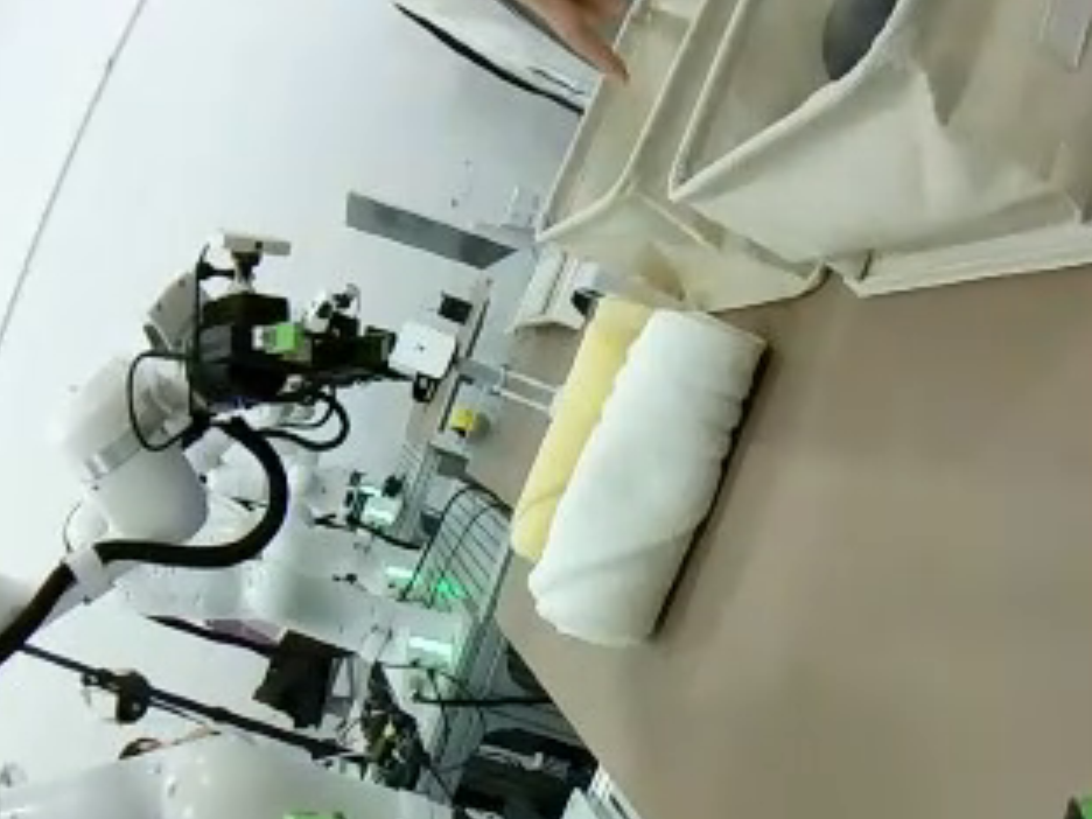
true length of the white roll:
21 cm.
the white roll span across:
8 cm.
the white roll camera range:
75 cm.
